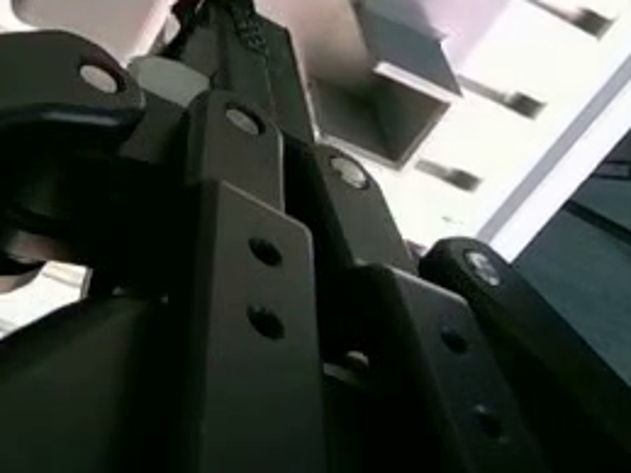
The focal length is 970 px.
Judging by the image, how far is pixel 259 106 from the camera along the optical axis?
5.21 inches

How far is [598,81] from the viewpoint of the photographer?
0.38 meters

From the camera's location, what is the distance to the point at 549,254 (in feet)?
5.16

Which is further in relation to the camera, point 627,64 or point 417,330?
point 627,64

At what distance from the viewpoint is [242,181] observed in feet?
0.36

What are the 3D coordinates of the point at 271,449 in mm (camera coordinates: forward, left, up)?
(76, 4, -16)

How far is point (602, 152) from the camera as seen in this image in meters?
0.40

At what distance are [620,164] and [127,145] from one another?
1321 mm

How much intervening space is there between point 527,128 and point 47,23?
251mm

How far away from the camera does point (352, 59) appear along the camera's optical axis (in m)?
0.35

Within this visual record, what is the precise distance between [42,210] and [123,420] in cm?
4.2

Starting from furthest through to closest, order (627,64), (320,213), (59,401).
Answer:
(627,64) > (320,213) > (59,401)

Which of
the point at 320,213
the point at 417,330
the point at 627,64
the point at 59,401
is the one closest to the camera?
the point at 59,401

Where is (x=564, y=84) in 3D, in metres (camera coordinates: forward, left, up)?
(0.382, -0.094, 0.059)

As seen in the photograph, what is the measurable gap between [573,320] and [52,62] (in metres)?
1.62

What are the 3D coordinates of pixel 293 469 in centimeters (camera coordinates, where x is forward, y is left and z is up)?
(7.5, 0.2, -1.7)

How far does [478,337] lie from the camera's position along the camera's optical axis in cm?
10.5

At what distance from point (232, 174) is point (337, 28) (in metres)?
0.25

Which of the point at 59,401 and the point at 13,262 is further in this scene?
the point at 13,262

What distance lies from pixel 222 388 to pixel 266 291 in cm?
1.6

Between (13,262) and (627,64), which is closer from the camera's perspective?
(13,262)

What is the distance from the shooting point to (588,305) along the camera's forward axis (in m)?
1.65

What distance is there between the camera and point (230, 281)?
90 mm
